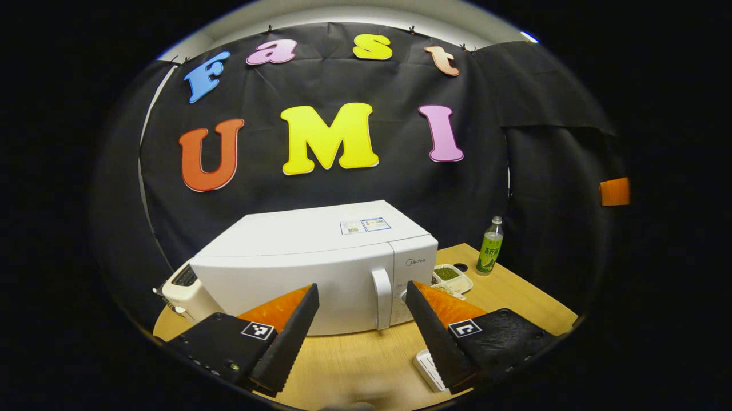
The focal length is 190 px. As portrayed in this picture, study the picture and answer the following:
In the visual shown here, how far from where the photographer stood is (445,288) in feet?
1.336

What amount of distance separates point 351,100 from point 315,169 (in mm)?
340

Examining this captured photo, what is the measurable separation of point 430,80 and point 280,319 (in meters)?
0.973

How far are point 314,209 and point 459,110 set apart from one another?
78.4 cm

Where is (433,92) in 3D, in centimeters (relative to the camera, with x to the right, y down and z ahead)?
(31.4, -59.7, 62.3)

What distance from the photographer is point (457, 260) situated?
0.543 m

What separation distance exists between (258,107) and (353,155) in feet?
1.383

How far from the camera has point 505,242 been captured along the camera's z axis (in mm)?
726

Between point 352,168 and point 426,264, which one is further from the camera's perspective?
point 352,168

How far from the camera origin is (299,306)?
10.2 centimetres

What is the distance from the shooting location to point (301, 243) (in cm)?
26.0

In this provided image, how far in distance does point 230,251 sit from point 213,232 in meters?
0.448

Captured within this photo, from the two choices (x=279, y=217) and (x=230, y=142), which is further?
(x=230, y=142)

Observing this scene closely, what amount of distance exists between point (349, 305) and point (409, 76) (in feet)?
3.037

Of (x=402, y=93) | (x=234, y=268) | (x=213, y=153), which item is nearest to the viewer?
(x=234, y=268)

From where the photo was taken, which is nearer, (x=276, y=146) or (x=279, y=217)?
(x=279, y=217)

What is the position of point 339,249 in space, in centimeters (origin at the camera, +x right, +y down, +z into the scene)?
(-3.3, 6.3, 24.2)

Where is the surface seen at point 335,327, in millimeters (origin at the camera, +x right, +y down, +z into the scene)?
(-55, 256, 276)

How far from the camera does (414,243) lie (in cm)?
24.5

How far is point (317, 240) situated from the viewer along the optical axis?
0.879 ft

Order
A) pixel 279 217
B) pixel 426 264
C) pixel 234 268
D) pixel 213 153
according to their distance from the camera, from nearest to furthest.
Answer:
pixel 234 268 < pixel 426 264 < pixel 279 217 < pixel 213 153

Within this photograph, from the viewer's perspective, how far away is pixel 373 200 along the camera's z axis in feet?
2.187

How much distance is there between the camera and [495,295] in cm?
34.3
